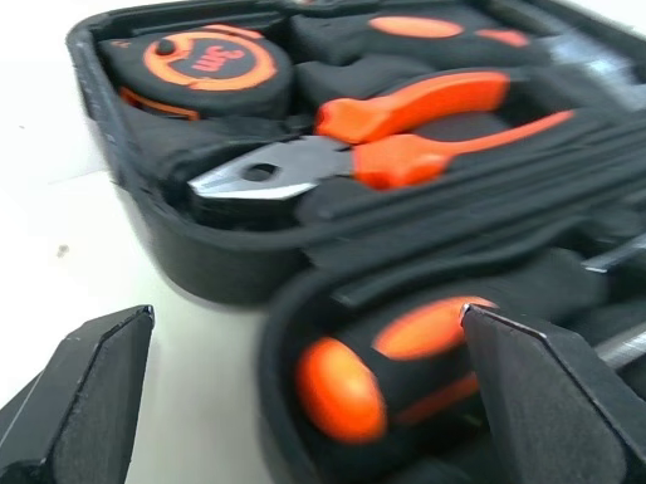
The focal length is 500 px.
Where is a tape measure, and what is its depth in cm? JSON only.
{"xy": [214, 69], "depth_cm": 16.6}
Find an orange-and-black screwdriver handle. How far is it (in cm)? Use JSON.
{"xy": [392, 368], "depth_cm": 10.0}
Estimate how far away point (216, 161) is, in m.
0.137
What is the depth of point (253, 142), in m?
0.144
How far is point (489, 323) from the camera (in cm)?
9.4
